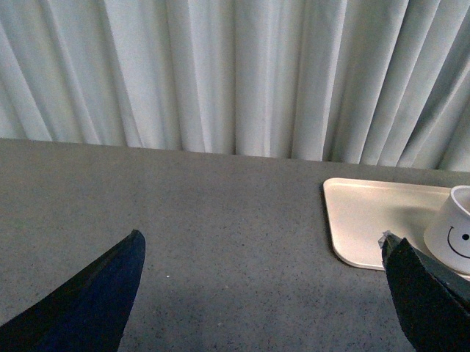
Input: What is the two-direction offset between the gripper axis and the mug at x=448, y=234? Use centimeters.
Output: 27.3 centimeters to the right, 18.3 centimeters down.
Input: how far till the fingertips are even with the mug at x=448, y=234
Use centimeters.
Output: About 21.7 centimeters.
